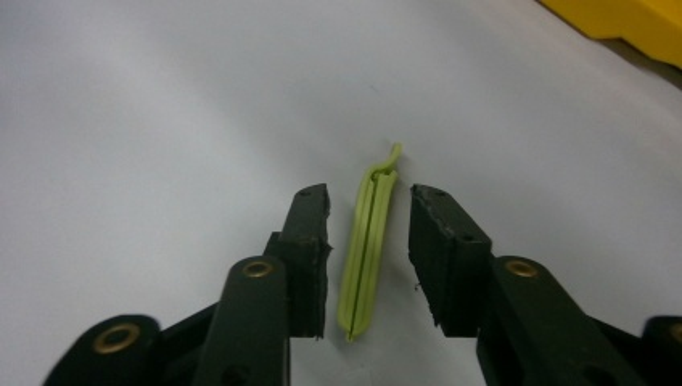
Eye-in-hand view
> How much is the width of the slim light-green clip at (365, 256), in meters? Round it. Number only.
0.01
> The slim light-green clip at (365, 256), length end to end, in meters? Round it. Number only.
0.06
